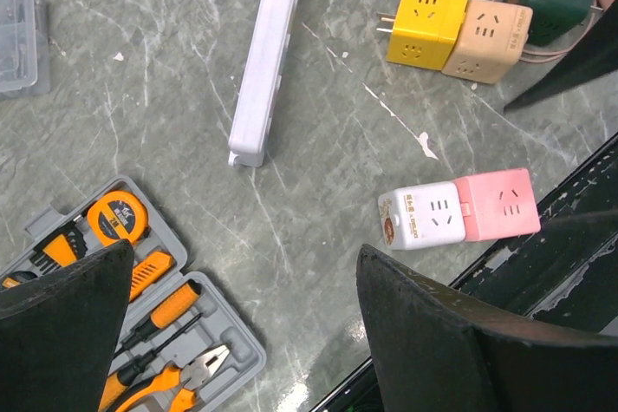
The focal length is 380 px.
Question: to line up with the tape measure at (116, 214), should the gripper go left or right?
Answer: left

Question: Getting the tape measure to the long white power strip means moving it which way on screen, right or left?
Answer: right

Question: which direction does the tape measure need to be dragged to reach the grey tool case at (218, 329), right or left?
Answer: right

